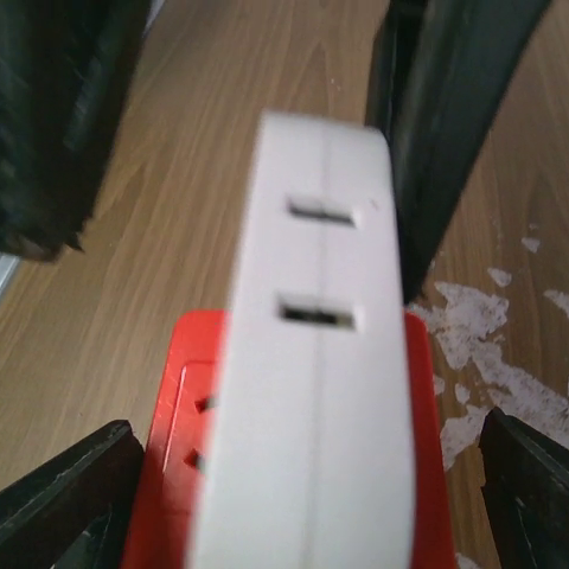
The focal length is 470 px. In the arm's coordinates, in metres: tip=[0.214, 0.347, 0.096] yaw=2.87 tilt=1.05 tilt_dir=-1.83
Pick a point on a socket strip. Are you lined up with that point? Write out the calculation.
Socket strip: at (311, 467)
Where the gripper would land if lowered straight down: (313, 445)
Error right in the picture ≈ 0.001 m
Error up in the picture ≈ -0.016 m
Picture right, in the arm's axes = (cos(yaw), sin(yaw)) = (cos(2.87), sin(2.87)) = (-0.963, 0.268)
Picture up, in the arm's axes = (-sin(yaw), cos(yaw)) = (-0.268, -0.963)
Move = error right × picture right + error up × picture up = 0.001 × (-0.963, 0.268) + (-0.016) × (-0.268, -0.963) = (0.003, 0.016) m
Goal = tip + move = (0.214, 0.347) + (0.003, 0.016) = (0.217, 0.363) m
Length of the move = √(0.003² + 0.016²) = 0.016 m
Lined up (within 0.02 m)? 0.016 < 0.02, so yes
